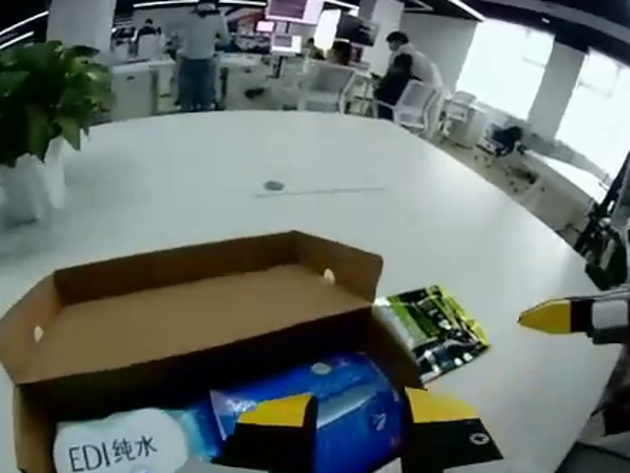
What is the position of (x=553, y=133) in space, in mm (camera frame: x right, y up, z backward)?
(3836, 1844, -3632)

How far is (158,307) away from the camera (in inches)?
9.58

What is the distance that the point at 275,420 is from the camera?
8.2 cm

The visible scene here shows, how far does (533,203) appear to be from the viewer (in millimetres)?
2297

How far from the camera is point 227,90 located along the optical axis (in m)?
2.795

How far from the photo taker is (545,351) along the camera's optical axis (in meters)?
0.308

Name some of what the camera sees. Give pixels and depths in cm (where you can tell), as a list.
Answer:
- potted plant [23,110]
- brown cardboard shoe box [187,312]
- small grey disc [274,185]: 55.2 cm

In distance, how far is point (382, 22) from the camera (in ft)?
17.165

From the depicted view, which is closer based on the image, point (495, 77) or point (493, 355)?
point (493, 355)

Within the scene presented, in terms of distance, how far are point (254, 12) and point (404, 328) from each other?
6699mm

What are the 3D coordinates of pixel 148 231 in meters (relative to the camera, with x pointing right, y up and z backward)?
(-0.242, 0.012, -0.393)

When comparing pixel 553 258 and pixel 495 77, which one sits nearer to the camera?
pixel 553 258

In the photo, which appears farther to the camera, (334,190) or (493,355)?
(334,190)

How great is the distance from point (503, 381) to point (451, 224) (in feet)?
1.114

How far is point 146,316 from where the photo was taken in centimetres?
22.4

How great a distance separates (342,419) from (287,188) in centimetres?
43.5

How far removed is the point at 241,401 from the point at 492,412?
25.2 cm

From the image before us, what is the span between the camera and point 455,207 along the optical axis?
0.618 metres
